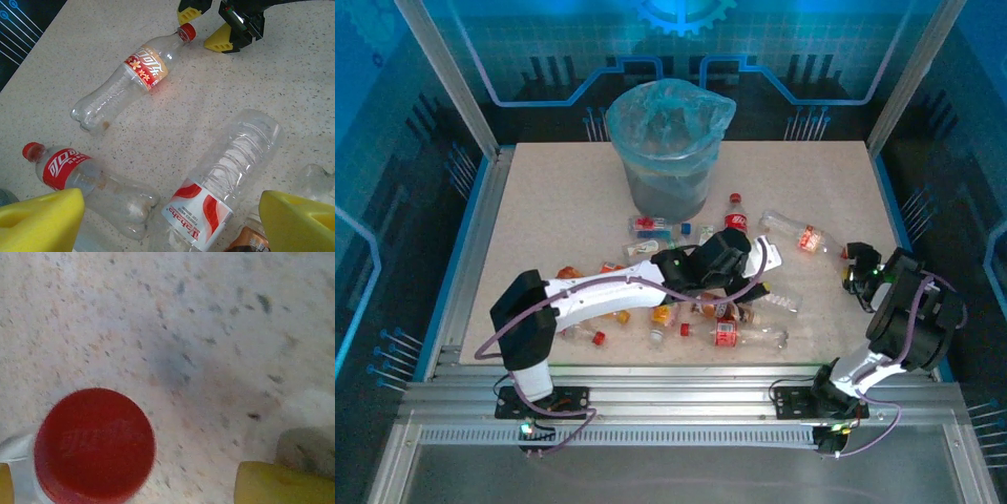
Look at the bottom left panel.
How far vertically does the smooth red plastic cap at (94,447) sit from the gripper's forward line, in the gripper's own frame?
0.3 in up
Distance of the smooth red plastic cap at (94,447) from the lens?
roughly 3.7 in
